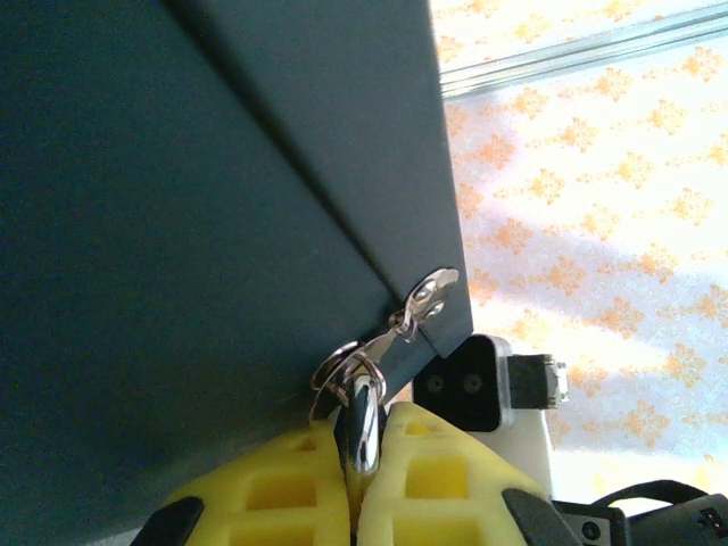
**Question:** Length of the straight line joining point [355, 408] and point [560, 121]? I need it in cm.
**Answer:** around 74.7 cm

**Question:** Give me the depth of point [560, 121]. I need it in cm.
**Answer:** around 69.4 cm

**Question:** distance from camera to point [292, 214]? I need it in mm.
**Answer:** around 61 mm

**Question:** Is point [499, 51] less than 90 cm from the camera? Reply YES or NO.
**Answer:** YES

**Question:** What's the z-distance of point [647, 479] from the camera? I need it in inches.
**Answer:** around 22.6 in

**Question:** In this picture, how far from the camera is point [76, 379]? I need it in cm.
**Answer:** around 5.1 cm

